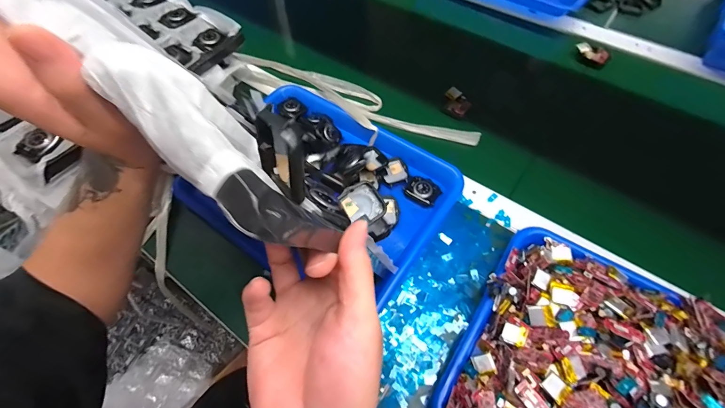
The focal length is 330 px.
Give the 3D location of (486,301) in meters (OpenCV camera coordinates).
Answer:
(0.132, 0.103, 0.352)

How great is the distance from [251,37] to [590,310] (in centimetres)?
95.5

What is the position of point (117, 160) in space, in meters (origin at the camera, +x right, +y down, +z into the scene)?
(-0.166, -0.029, 0.224)

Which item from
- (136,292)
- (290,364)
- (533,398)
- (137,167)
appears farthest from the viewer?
(136,292)

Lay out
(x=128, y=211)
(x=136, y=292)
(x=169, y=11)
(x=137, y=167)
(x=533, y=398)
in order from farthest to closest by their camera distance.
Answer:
(x=136, y=292) → (x=169, y=11) → (x=533, y=398) → (x=128, y=211) → (x=137, y=167)

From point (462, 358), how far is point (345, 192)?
7.94 inches

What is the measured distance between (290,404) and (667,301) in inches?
14.76

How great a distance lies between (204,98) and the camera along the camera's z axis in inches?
5.95

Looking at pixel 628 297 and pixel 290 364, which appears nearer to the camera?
pixel 290 364

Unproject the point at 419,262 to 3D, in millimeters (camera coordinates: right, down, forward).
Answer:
(70, 73, 408)

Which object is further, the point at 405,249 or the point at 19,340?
the point at 405,249

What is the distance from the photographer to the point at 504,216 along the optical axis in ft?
1.41

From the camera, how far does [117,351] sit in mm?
757

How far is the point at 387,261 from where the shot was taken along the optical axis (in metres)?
0.35

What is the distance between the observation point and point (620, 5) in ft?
2.07

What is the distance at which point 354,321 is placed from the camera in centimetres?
17.2

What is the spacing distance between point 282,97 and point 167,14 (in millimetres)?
191

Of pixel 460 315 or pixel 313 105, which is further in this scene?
pixel 313 105

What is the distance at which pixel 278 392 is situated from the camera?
0.18 metres

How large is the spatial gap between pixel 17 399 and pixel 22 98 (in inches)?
9.08

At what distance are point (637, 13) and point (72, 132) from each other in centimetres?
85.6

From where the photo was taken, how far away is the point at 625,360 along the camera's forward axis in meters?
0.28

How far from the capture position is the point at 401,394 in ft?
1.12
